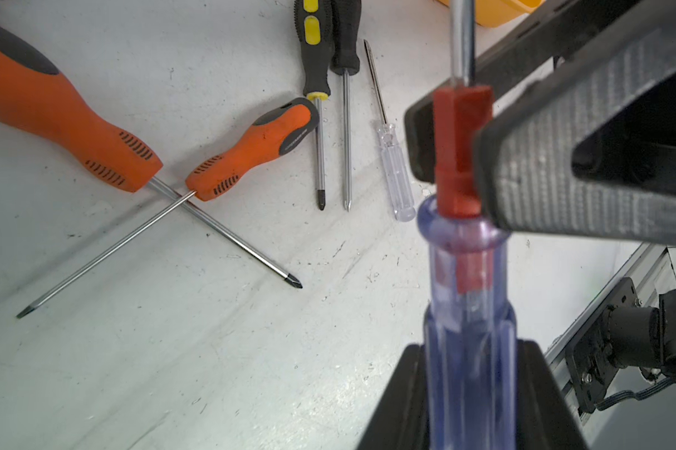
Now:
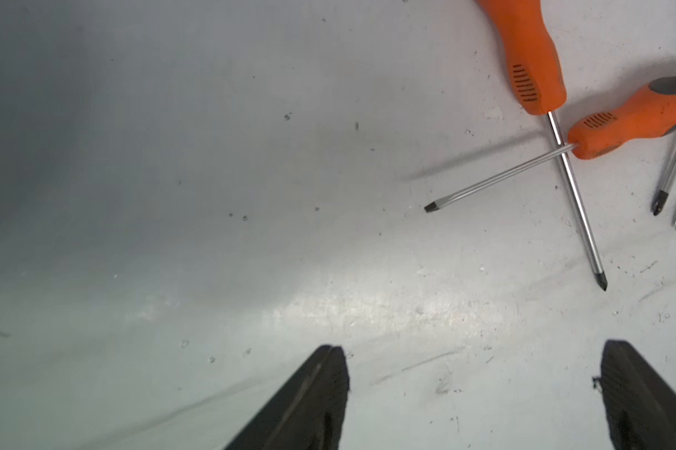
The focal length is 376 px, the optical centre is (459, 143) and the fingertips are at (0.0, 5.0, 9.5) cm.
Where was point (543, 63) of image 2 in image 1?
[114, 150]
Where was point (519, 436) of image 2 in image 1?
[273, 449]
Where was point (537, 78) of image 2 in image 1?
[112, 163]
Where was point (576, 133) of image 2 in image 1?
[189, 183]
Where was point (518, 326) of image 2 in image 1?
[222, 363]
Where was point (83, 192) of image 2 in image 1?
out of view
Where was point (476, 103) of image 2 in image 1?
[71, 208]
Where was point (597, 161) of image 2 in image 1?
[229, 196]
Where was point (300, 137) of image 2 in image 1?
out of view
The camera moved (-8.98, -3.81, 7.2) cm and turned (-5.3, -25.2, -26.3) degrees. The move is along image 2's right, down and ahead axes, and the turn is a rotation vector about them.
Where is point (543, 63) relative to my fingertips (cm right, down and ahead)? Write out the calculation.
In image 1: (114, 150)
Lens distortion: small
Without the rotation = (114, 150) rotated by (5.3, 25.2, 26.3) degrees = (365, 29)
Shift in x = 365 − 543 = -178 px
Pixels from centre = 365 − 459 = -94 px
Depth = (focal length × move right − pixels from centre × move ahead) ÷ shift = (376 × (-8.98) − (-94) × 7.2) ÷ (-178) = (-3376.48 − (-676.8)) ÷ (-178) = -2699.68 ÷ (-178) = 15.2 cm
Right of the camera ≈ 3.4 cm
Down from the camera ≈ -3.0 cm
From the fingertips = (right, down, depth) − fingertips = (3.4, -3.0, 15.2) − (0.0, 5.0, 9.5) = (3.4, -8.0, 5.7) cm
Between the fingers? no
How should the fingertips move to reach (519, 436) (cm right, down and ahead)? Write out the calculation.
In image 1: (273, 449)
Lens distortion: small
Without the rotation = (273, 449) rotated by (5.3, 25.2, 26.3) degrees = (368, 299)
Shift in x = 368 − 519 = -151 px
Pixels from centre = 368 − 459 = -91 px
Depth = (focal length × move right − pixels from centre × move ahead) ÷ shift = (376 × (-8.98) − (-91) × 7.2) ÷ (-151) = (-3376.48 − (-655.2)) ÷ (-151) = -2721.28 ÷ (-151) = 18.0 cm
Right of the camera ≈ 2.9 cm
Down from the camera ≈ 13.2 cm
From the fingertips = (right, down, depth) − fingertips = (2.9, 13.2, 18.0) − (0.0, 5.0, 9.5) = (2.9, 8.2, 8.5) cm
Between the fingers? no
